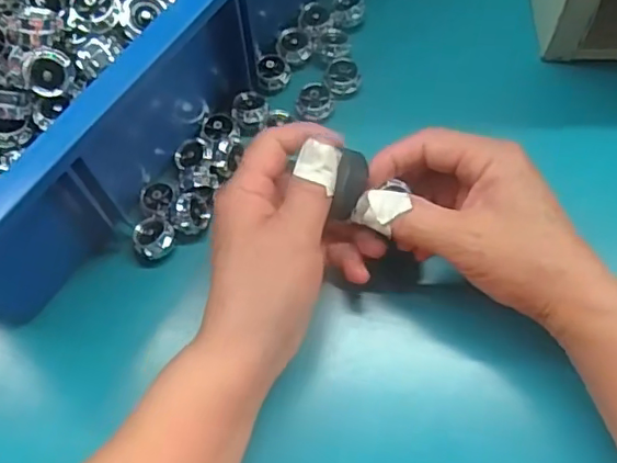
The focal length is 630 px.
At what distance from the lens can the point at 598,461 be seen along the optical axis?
311 mm

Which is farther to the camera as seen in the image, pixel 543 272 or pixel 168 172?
pixel 168 172

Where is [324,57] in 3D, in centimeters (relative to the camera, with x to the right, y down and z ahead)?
(1.1, -11.8, 43.1)

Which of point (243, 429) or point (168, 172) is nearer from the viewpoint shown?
point (243, 429)

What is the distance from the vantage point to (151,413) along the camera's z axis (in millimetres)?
286

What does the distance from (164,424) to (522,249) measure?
0.593ft

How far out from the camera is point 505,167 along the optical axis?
307mm

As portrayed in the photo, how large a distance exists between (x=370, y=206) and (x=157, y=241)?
131mm

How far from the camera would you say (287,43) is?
431mm

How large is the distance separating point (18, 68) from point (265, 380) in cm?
20.3

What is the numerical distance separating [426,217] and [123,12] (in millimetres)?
188

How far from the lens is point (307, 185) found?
12.53 inches

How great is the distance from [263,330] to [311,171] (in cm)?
8.4

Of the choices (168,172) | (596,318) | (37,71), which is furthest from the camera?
(168,172)

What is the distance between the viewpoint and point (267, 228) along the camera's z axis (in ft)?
0.979

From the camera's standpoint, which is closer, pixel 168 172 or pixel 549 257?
pixel 549 257

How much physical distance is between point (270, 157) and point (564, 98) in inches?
10.76

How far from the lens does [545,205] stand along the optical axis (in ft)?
0.987

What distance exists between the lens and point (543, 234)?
29.5cm

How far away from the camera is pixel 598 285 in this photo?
288 millimetres

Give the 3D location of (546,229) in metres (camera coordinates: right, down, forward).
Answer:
(0.111, -0.001, 0.296)

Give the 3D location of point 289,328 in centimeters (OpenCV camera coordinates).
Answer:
(-0.9, 4.6, 30.2)

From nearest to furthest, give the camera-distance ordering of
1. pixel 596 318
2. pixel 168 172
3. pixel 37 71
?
1. pixel 596 318
2. pixel 37 71
3. pixel 168 172
